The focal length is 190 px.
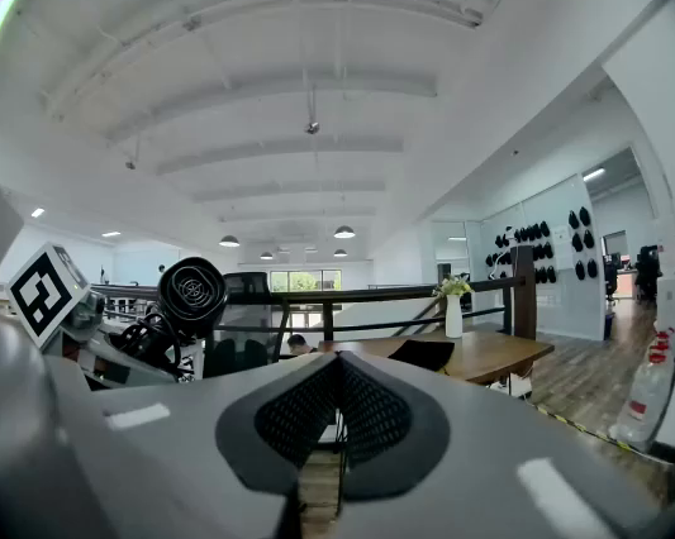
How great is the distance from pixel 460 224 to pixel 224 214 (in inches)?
262.10

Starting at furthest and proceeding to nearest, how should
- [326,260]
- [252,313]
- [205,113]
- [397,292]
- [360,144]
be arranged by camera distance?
[326,260]
[360,144]
[205,113]
[397,292]
[252,313]

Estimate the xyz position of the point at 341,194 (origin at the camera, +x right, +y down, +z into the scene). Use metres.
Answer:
(0.100, -2.049, 4.973)

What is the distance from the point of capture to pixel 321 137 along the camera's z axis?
3231 millimetres

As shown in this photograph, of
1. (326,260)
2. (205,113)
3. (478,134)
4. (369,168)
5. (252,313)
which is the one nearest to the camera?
(252,313)

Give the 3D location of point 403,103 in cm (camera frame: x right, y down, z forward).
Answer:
(107.5, -271.1, 240.8)

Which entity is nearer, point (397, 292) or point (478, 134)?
point (397, 292)

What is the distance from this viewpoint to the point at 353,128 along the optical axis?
304.2 centimetres

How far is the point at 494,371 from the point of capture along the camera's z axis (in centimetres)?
52.0

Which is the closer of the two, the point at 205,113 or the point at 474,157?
the point at 474,157

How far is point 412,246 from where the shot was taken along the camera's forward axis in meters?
4.085

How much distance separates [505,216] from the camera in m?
3.116

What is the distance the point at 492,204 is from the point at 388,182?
8.512 feet

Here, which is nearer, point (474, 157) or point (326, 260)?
point (474, 157)

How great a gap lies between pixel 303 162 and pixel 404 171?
2.226m

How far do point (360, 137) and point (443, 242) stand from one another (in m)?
2.911

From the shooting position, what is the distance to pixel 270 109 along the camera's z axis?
2.524 meters

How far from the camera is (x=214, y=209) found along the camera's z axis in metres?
5.107

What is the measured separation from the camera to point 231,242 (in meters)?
4.910

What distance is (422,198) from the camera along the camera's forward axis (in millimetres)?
3027

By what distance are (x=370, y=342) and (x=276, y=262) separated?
6018mm

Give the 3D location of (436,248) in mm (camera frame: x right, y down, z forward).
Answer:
(2213, -456, 3988)

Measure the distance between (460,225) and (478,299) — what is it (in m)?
1.774
